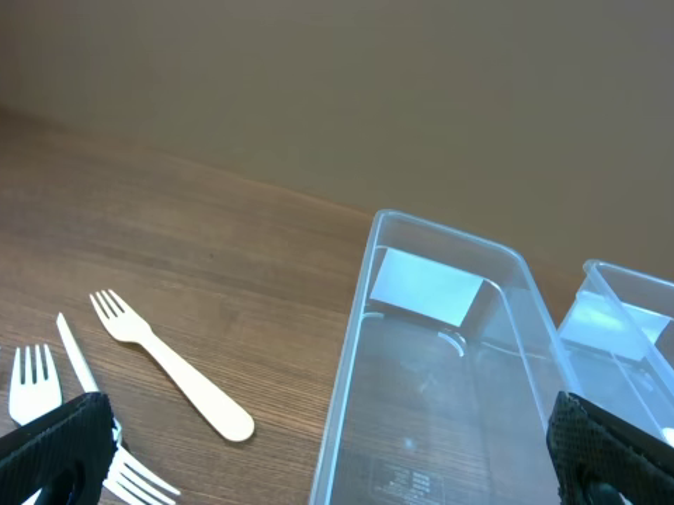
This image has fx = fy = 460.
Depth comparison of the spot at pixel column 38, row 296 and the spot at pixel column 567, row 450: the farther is the spot at pixel column 38, row 296.
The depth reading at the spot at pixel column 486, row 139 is 57.1 centimetres.
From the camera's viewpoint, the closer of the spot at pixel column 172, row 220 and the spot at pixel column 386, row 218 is the spot at pixel column 386, row 218.
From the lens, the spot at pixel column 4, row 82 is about 60.3 centimetres away.
